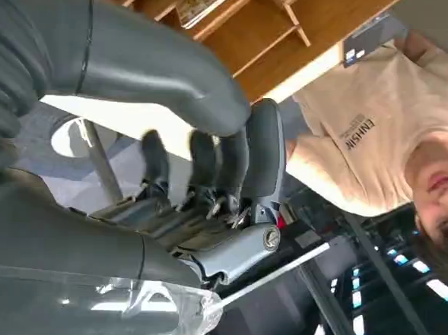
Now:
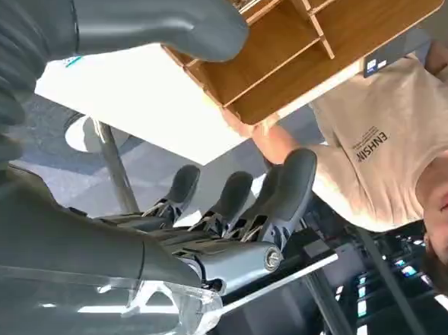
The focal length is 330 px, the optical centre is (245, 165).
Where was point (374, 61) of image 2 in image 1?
[353, 50]
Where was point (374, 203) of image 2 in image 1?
[366, 189]
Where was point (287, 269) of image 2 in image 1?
[280, 261]
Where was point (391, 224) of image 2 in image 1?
[383, 208]
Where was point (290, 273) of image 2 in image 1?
[283, 265]
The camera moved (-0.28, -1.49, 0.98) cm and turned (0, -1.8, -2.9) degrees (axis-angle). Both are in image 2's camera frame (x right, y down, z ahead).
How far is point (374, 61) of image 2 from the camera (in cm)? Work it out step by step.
Same point in image 1: (353, 50)
Lens distortion: small
Corrected for the turn = (353, 50) rotated by (0, 1.8, 2.9) degrees = (370, 55)
Shift in y = 55 - 61 = -6 px, too small to triangulate
Depth by eye ~ 56.2 cm
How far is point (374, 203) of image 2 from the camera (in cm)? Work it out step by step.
Same point in image 1: (366, 189)
Lens distortion: small
Corrected for the turn = (366, 189) rotated by (0, 1.8, 2.9) degrees = (377, 196)
Shift in y = 196 - 203 = -7 px, too small to triangulate
Depth by eye ~ 73.6 cm
